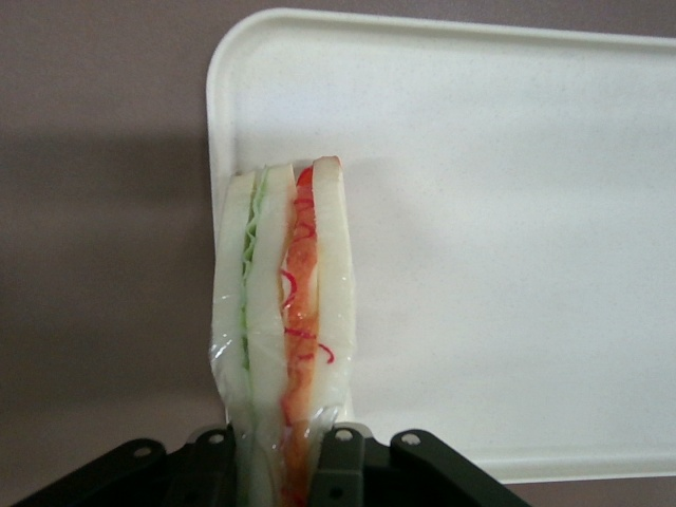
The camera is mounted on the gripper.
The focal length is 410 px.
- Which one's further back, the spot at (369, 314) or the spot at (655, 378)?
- The spot at (655, 378)
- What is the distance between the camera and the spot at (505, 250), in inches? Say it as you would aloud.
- Nine inches
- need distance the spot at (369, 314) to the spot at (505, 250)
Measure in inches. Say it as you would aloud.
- Three inches
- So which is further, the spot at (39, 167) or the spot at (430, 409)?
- The spot at (430, 409)
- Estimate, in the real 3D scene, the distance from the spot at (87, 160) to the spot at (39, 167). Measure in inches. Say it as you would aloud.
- One inch
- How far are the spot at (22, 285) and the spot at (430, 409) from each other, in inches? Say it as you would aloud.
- Ten inches
